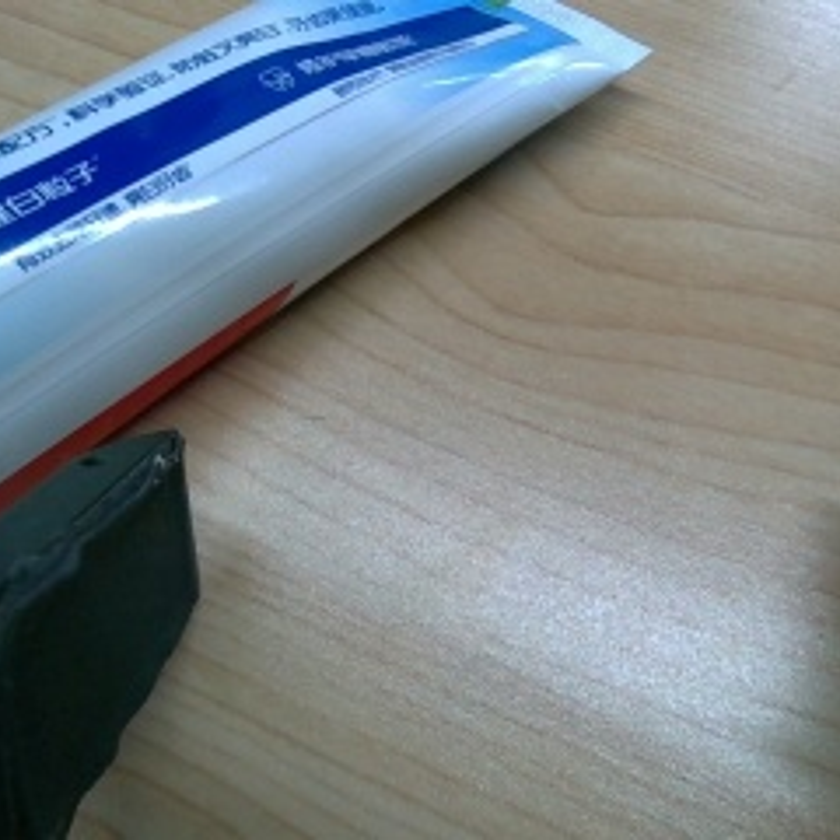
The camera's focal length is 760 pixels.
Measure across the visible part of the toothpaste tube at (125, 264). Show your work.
True size ≈ 3.8 cm
Edge pixels: (24, 123), (197, 365)
Size in pixels = √((197 − 24)² + (365 − 123)²) = 297 px
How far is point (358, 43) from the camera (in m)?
0.119
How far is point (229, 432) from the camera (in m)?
0.111
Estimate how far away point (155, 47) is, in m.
0.149
